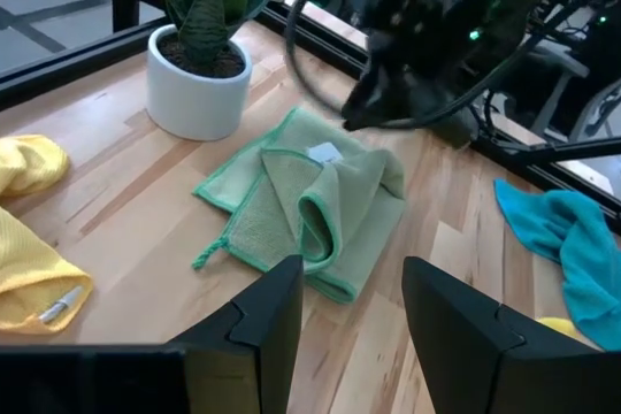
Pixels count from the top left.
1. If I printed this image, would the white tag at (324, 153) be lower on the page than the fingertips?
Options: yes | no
no
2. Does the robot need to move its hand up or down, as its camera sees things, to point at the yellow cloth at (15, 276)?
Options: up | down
down
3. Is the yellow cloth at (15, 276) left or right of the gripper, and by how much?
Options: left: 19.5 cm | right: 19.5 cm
left: 19.5 cm
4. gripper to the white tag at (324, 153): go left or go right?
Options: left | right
left
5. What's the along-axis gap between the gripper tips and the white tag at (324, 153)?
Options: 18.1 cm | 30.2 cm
30.2 cm
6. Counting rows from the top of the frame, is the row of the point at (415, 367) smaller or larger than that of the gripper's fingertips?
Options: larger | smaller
larger
